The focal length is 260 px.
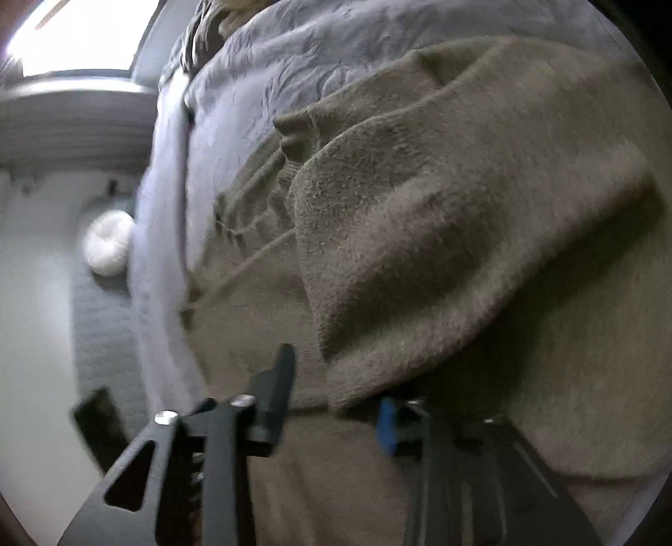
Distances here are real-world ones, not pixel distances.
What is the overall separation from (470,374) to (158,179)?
0.704 m

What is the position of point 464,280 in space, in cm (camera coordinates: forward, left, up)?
(7.5, -4.3, 0.3)

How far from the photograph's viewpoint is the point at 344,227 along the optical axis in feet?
0.307

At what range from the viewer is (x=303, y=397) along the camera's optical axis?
130 mm

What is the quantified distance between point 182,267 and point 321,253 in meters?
0.340

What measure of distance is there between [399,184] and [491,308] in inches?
2.02

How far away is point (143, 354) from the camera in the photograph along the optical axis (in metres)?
0.852

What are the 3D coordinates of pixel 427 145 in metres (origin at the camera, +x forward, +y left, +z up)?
(0.076, -0.034, 0.050)

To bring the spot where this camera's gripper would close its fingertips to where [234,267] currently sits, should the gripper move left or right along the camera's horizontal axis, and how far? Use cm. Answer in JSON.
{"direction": "left", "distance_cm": 7.7}

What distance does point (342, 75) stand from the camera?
108 millimetres

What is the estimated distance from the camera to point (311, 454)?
13.1cm

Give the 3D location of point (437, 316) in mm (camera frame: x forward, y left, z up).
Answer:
(80, -36, -9)

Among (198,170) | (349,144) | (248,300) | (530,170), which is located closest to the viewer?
(530,170)

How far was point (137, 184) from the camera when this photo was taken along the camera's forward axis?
1.514 m

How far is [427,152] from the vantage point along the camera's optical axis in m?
0.076

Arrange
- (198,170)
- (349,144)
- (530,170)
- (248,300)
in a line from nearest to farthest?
(530,170)
(349,144)
(248,300)
(198,170)

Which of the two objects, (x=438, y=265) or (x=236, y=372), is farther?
(x=236, y=372)

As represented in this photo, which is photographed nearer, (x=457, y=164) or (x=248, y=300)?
(x=457, y=164)

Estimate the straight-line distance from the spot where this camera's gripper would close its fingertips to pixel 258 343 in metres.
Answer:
0.066

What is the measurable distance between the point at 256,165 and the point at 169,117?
2.047 feet

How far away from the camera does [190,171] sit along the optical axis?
1.238 feet

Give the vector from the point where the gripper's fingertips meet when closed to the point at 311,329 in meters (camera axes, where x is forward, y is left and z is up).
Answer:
(0.008, 0.011, 0.015)

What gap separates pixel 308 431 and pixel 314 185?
0.418ft

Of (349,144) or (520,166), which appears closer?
(520,166)

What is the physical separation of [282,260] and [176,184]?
1.308 feet

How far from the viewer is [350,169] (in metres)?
0.089

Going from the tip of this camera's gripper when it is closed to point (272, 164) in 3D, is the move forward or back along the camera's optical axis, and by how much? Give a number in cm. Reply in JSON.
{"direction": "forward", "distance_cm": 2.6}
